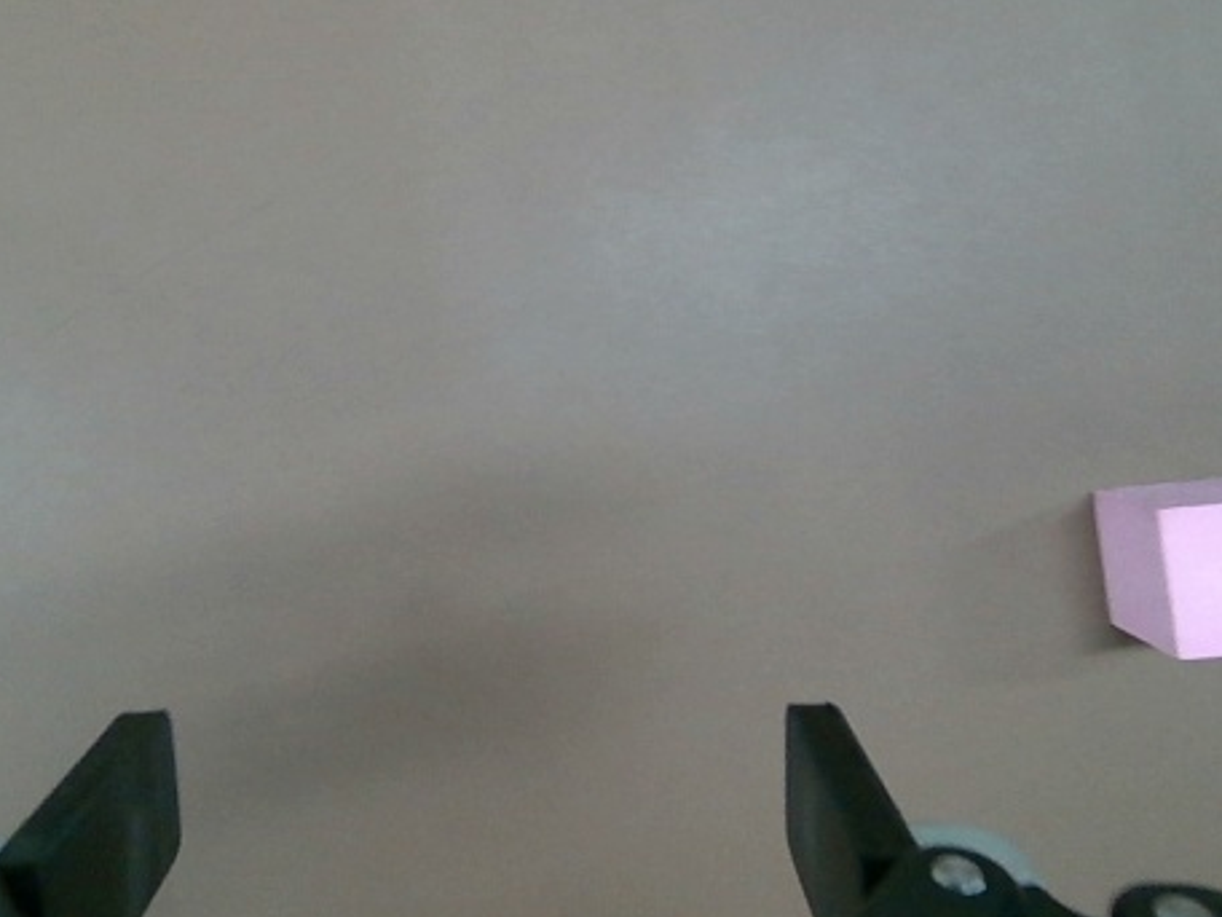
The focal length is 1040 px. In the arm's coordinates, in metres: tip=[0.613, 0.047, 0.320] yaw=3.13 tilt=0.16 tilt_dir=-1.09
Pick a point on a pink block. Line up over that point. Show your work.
Pink block: at (1204, 559)
Where the gripper would land: (577, 488)
Offset right in the picture: about 0.255 m
Offset up in the picture: about -0.023 m
Picture right, in the arm's axes = (cos(yaw), sin(yaw)) = (cos(3.13), sin(3.13)) = (-1.000, 0.012)
Picture up, in the arm's axes = (-sin(yaw), cos(yaw)) = (-0.012, -1.000)
Move = offset right * picture right + offset up * picture up = 0.255 * (-1.000, 0.012) + (-0.023) * (-0.012, -1.000) = (-0.255, 0.026) m
Goal = tip + move = (0.613, 0.047) + (-0.255, 0.026) = (0.358, 0.073) m
Distance to move = sqrt((-0.255)^2 + 0.026^2) = 0.256 m
Lined up to begin with (within 0.02 m)? 0.256 >= 0.02, so no
